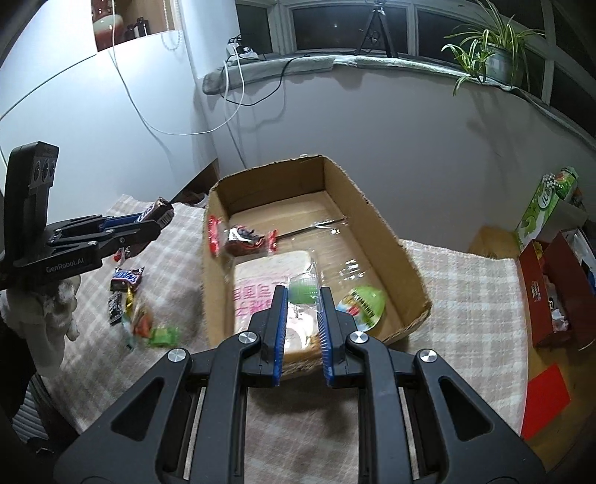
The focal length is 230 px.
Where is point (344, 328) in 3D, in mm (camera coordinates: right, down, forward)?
(18, 37, 84)

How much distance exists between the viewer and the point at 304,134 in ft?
2.004

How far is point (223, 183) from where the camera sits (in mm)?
299

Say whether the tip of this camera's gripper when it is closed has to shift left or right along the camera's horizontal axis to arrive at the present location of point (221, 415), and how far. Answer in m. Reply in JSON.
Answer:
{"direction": "left", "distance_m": 0.020}

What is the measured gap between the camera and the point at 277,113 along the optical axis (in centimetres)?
59.0

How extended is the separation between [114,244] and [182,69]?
0.669m

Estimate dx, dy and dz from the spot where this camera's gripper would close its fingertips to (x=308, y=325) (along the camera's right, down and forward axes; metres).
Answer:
(0.006, 0.033, 0.036)

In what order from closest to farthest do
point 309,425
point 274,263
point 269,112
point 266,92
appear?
point 309,425, point 274,263, point 266,92, point 269,112

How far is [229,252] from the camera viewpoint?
0.243m

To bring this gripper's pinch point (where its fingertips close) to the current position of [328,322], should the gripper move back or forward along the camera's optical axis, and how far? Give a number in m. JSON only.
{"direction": "back", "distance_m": 0.043}

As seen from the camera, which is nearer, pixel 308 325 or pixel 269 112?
pixel 308 325

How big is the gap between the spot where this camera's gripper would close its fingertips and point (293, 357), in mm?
61

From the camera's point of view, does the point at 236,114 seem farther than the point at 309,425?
Yes

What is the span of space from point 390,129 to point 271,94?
1.072ft

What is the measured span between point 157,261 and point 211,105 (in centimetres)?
58.3

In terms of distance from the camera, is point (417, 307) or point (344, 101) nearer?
point (417, 307)

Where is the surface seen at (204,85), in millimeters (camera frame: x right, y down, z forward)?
(-296, -467, 561)

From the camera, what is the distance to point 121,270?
0.262 metres

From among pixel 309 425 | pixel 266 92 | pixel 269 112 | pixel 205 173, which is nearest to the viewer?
pixel 309 425

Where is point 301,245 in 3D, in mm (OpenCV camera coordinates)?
(3, 13, 277)

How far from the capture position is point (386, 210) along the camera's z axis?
0.683 metres

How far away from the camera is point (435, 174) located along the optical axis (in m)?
0.536

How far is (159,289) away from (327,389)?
0.771 ft

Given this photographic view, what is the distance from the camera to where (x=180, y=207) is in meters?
0.371

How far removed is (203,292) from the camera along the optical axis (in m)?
0.174

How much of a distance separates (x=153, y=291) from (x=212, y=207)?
140 millimetres

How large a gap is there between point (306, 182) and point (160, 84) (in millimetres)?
550
